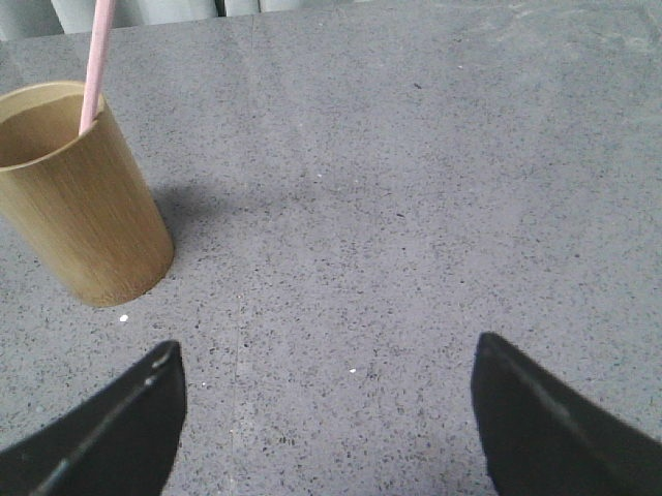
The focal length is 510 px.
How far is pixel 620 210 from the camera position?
1.238ft

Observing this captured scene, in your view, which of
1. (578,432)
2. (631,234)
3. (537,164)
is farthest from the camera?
(537,164)

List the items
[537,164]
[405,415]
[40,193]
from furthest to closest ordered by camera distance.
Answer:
[537,164] → [405,415] → [40,193]

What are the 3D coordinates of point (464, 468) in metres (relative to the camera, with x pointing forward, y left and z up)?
(0.271, -0.072, -0.123)

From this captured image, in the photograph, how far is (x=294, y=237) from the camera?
0.39m

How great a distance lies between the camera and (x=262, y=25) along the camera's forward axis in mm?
608

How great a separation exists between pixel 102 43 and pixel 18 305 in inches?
8.43

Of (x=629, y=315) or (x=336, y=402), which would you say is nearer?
(x=336, y=402)

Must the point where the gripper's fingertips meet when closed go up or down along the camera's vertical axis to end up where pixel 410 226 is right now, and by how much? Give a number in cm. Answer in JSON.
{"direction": "up", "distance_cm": 3.9}

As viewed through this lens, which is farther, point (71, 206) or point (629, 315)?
point (629, 315)

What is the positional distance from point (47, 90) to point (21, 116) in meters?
0.02

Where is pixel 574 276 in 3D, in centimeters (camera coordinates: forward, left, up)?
(34.3, -16.5, -2.7)

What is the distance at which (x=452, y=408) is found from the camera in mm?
292

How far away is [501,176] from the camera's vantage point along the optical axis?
0.41 metres

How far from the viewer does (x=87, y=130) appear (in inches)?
10.80

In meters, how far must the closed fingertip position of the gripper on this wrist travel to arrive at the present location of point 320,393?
0.20

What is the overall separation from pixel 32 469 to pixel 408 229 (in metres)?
0.33

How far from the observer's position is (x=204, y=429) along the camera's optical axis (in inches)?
11.62

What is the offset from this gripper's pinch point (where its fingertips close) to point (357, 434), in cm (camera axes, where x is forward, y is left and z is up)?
(17.0, -1.4, -7.9)

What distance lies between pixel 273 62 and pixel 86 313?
330 mm

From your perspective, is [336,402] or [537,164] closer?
[336,402]

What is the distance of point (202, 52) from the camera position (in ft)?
1.89

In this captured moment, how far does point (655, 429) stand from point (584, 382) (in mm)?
40

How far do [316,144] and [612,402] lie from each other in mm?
297

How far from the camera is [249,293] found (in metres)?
0.35

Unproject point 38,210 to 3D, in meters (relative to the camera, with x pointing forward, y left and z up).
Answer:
(0.278, 0.156, 0.014)

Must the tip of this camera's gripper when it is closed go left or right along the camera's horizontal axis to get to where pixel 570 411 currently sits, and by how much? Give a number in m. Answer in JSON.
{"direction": "right", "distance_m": 0.036}
